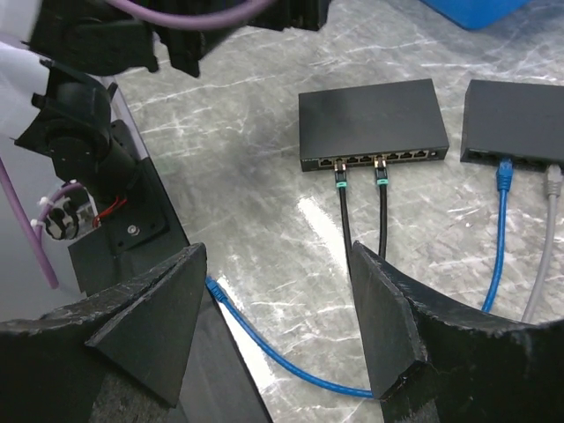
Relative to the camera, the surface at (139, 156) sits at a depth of 453 mm.
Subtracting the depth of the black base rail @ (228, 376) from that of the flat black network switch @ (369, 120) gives 77 mm.
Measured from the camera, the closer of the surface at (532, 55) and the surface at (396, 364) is the surface at (396, 364).
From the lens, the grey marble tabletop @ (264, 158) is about 421 mm away.
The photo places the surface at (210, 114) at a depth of 469 mm.
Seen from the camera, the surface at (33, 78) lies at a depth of 288 mm.
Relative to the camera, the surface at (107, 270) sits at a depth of 379 mm.
